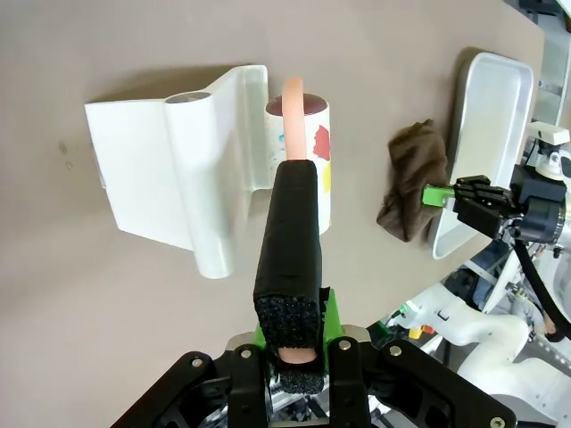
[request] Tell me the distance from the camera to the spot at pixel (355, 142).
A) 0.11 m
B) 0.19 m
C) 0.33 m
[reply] C)
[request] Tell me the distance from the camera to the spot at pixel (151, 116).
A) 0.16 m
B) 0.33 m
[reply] A)
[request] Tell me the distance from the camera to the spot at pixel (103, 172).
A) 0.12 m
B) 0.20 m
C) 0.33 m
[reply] B)
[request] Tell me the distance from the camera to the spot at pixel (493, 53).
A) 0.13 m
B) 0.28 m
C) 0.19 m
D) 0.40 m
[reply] D)
